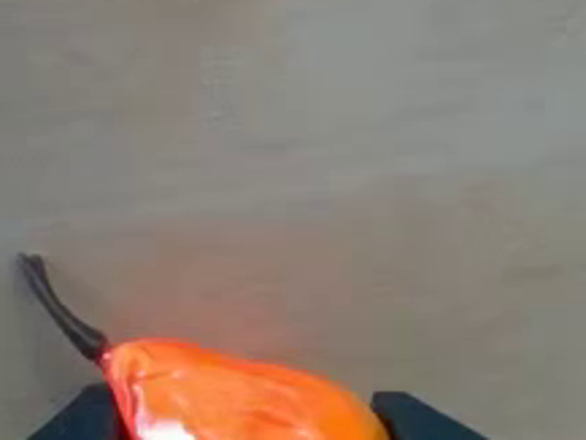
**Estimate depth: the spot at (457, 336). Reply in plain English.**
122 millimeters from the camera.

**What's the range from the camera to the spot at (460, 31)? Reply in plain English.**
About 115 millimeters from the camera.

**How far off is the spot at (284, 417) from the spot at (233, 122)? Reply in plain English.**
Approximately 37 millimeters.

